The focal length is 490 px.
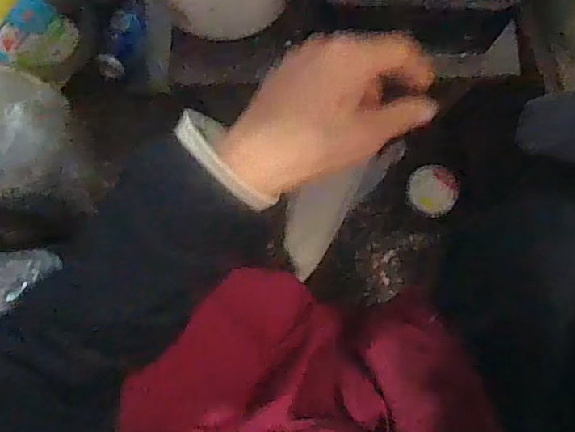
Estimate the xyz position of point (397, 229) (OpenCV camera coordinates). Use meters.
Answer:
(0.225, 0.027, 1.016)

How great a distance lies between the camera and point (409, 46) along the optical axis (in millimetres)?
330

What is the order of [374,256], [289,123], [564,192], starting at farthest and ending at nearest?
[374,256] → [564,192] → [289,123]

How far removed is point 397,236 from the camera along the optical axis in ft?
3.307

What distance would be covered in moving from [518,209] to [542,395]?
260 millimetres

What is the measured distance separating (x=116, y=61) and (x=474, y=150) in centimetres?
71.7

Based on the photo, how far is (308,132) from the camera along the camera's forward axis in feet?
0.962

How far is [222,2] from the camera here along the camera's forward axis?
49.7 centimetres

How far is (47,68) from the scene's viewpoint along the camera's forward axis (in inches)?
37.37

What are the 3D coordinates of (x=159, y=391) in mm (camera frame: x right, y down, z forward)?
(-136, 185, 520)

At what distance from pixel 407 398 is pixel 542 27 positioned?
48.3 cm

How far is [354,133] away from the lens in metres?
0.315

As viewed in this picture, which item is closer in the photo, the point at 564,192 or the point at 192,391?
the point at 192,391

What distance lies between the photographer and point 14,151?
0.811m

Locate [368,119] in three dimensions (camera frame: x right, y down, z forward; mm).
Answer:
(52, -62, 318)

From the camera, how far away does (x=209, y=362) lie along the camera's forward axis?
521 millimetres

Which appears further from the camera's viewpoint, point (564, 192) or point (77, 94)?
point (77, 94)

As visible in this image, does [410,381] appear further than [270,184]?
Yes

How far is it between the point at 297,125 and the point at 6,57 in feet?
2.754

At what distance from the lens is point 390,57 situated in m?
0.323

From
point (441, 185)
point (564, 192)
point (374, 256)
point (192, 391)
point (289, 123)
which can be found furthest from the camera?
point (374, 256)

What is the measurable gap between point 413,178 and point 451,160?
6.76 inches

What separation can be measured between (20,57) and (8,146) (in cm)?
21.8
